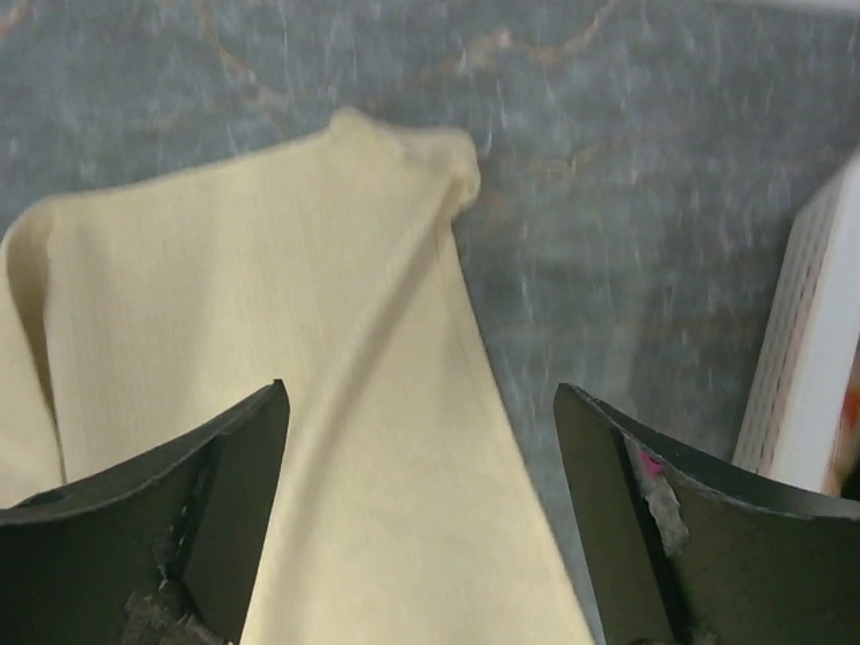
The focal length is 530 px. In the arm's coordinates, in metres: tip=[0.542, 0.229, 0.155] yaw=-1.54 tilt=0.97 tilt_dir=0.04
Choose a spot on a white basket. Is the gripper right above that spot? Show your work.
White basket: at (789, 429)
Going straight down, the gripper lands at: (429, 388)
Offset right in the image ≈ 0.126 m
Offset up in the image ≈ -0.014 m
Image right, in the arm's axes = (cos(yaw), sin(yaw)) = (cos(-1.54), sin(-1.54)) = (0.031, -1.000)
Image up, in the arm's axes = (-sin(yaw), cos(yaw)) = (1.000, 0.031)
Move = offset right × image right + offset up × image up = 0.126 × (0.031, -1.000) + (-0.014) × (1.000, 0.031) = (-0.010, -0.126) m
Goal = tip + move = (0.542, 0.229) + (-0.010, -0.126) = (0.532, 0.103) m
Distance to move = √((-0.010)² + (-0.126)²) = 0.126 m
Lined up (within 0.02 m)? 0.126 ≥ 0.02, so no
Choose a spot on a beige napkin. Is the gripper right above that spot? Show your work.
Beige napkin: at (297, 262)
Going straight down, the gripper lands at: (429, 388)
Offset right in the image ≈ -0.071 m
Offset up in the image ≈ 0.070 m
Image right, in the arm's axes = (cos(yaw), sin(yaw)) = (cos(-1.54), sin(-1.54)) = (0.031, -1.000)
Image up, in the arm's axes = (-sin(yaw), cos(yaw)) = (1.000, 0.031)
Move = offset right × image right + offset up × image up = -0.071 × (0.031, -1.000) + 0.070 × (1.000, 0.031) = (0.068, 0.073) m
Goal = tip + move = (0.542, 0.229) + (0.068, 0.073) = (0.610, 0.302) m
Distance to move = √(0.068² + 0.073²) = 0.100 m
Lined up (within 0.02 m)? 0.100 ≥ 0.02, so no
